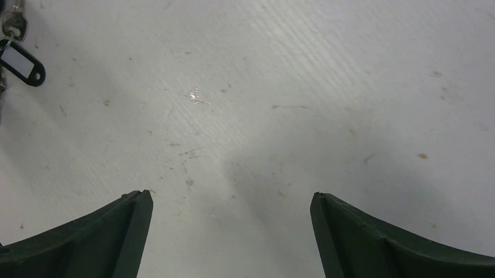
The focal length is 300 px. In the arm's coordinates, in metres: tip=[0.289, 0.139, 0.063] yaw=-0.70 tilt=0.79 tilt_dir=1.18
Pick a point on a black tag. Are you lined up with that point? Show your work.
Black tag: pixel (16, 59)
Spot straight below the gripper: (256, 179)
Gap right in the image: about -0.206 m
Gap up in the image: about 0.094 m
Image right, in the arm's axes = (cos(yaw), sin(yaw)) = (cos(-0.70), sin(-0.70)) = (0.765, -0.644)
Image up, in the arm's axes = (-sin(yaw), cos(yaw)) = (0.644, 0.765)
Move = gap right * image right + gap up * image up = -0.206 * (0.765, -0.644) + 0.094 * (0.644, 0.765) = (-0.097, 0.205) m
Goal = tip + move = (0.289, 0.139) + (-0.097, 0.205) = (0.192, 0.344) m
Distance to move = sqrt((-0.097)^2 + 0.205^2) = 0.227 m
Lined up (within 0.02 m)? 0.227 >= 0.02, so no
